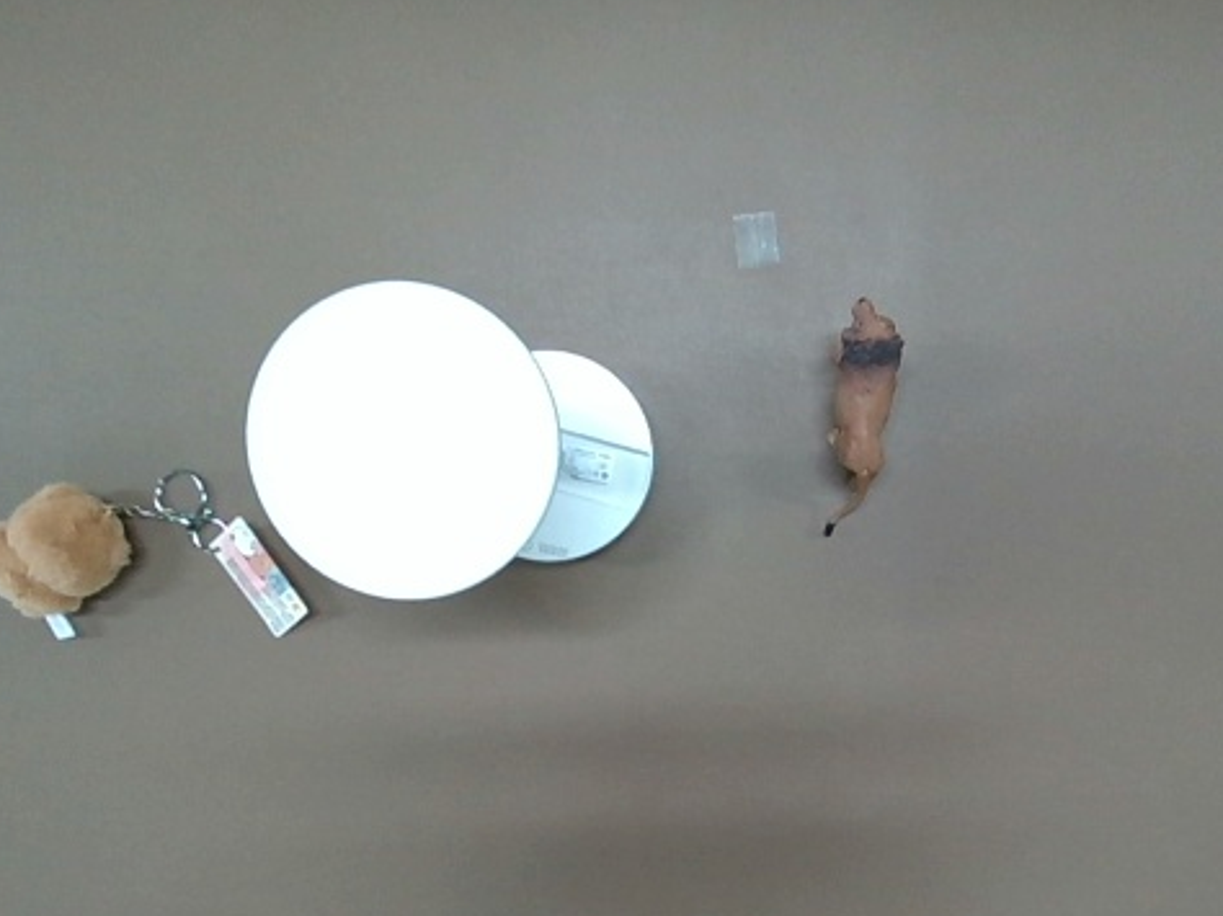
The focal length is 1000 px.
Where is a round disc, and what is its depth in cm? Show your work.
Location: (398, 442)
Edges: (402, 282), (402, 599)
Size in pixels = 599 - 282 = 317 px
Real size ≈ 11.7 cm
Distance = focal length · real size / size in pixels = 1000 · 11.7 / 317 = 36.9 cm
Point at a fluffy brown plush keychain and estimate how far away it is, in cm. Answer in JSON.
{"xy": [55, 550], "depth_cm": 55.8}
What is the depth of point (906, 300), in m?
0.586
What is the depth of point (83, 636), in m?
0.604
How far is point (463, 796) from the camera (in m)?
0.619
